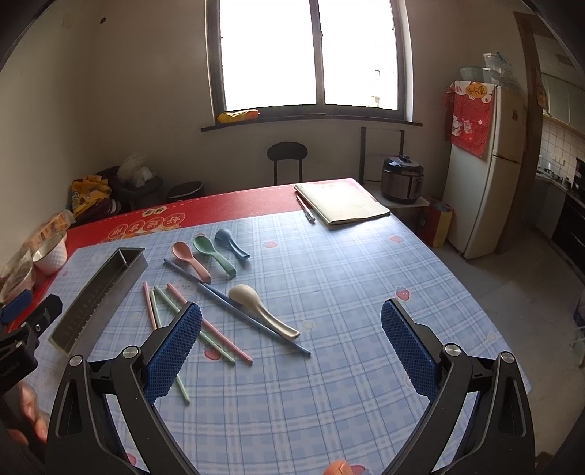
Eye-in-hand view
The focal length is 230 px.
Q: Say which is nearer to the lens: the pen at column 305, row 208 or the green spoon at column 215, row 254.
A: the green spoon
Q: Say which is nearer to the lens: the pink spoon at column 191, row 259 or the spot at column 360, row 231.
A: the pink spoon at column 191, row 259
Q: Say which is nearer to the lens: the cream spoon at column 263, row 310 or the spot at column 151, row 102.
A: the cream spoon at column 263, row 310
Q: Say which is nearer to the lens: the spot at column 167, row 385 or the dark blue spoon at column 233, row 244.
A: the spot at column 167, row 385
Q: Say which is nearer to the lens: the spot at column 332, row 143 or the notebook at column 341, row 205.
A: the notebook at column 341, row 205
Q: Say which is nearer to the lens: the spot at column 286, row 265 or the spot at column 187, row 159.
A: the spot at column 286, row 265
Q: Estimate the distance between the camera and the spot at column 452, row 226.
A: 149.1 cm
